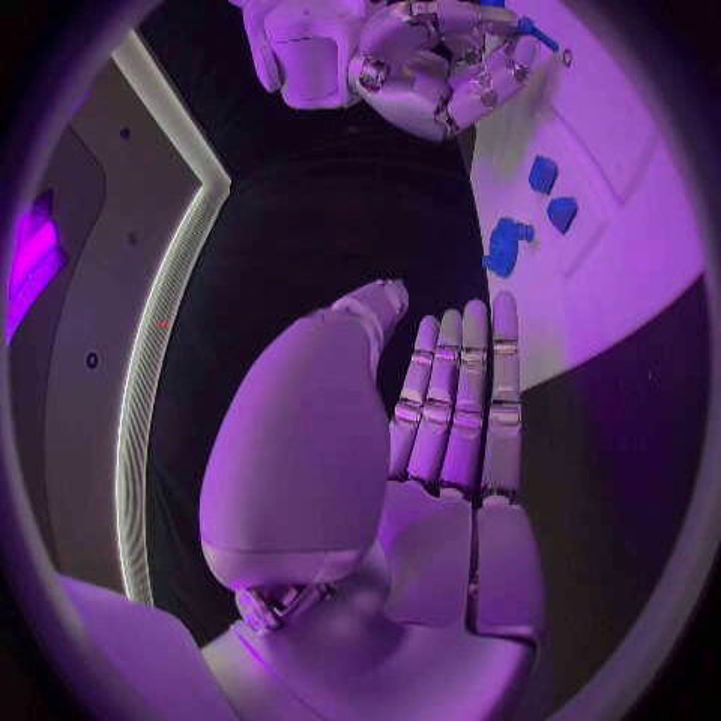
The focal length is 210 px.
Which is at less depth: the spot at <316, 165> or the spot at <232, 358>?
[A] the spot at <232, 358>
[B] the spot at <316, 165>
[A]
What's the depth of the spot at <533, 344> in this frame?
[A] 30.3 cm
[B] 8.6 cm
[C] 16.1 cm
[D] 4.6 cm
[C]
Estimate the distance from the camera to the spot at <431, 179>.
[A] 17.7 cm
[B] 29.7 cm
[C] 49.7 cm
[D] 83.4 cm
[D]
